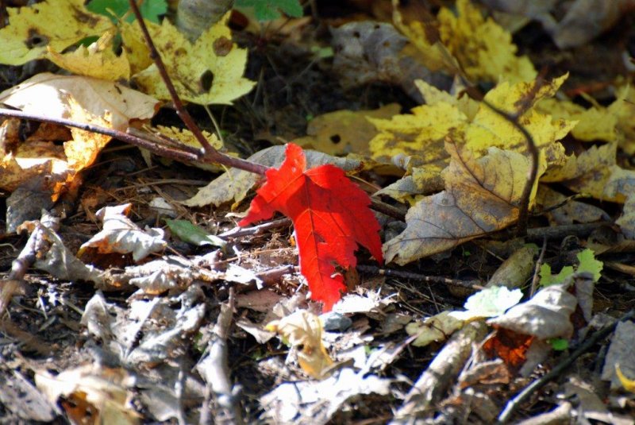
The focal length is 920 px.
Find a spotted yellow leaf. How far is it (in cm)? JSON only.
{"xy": [196, 64], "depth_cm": 54.2}
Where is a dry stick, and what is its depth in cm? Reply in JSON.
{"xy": [529, 147], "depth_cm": 41.6}
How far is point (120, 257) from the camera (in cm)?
45.7
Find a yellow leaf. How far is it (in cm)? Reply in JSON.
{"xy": [463, 203], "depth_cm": 47.0}
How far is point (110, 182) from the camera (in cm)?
50.6
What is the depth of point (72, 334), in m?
0.420
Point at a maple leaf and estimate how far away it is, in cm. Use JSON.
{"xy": [319, 219], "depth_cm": 44.7}
